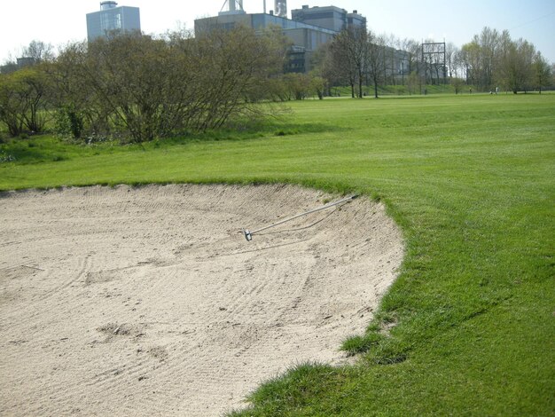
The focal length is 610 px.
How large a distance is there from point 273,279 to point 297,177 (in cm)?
575

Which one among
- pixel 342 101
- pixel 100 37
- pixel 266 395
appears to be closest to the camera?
pixel 266 395

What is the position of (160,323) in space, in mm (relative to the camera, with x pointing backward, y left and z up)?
(-8594, 1646, -1608)

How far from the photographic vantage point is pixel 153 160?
2198cm

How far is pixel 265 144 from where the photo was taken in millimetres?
25266

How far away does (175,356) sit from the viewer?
7398 mm

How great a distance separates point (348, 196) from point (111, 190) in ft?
23.6

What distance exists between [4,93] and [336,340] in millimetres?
26277

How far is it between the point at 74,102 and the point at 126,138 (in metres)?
3.21

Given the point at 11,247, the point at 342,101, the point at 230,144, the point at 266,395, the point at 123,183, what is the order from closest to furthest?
the point at 266,395
the point at 11,247
the point at 123,183
the point at 230,144
the point at 342,101

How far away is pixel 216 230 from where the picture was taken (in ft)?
44.4

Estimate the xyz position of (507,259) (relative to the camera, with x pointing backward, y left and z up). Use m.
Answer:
(-8.47, -3.18, -0.70)

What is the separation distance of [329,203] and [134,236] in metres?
4.33

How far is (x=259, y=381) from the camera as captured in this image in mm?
6293

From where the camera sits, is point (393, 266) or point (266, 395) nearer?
point (266, 395)

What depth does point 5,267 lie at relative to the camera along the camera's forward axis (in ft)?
38.7

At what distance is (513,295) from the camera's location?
733 centimetres

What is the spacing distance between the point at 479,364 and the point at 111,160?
18.9m

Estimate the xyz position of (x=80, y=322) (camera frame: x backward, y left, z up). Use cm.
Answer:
(-888, 285, -165)

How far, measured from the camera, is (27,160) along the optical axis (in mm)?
23844

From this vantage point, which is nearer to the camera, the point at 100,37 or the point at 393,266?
the point at 393,266

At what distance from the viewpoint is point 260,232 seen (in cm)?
1304

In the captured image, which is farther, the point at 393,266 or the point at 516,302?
the point at 393,266
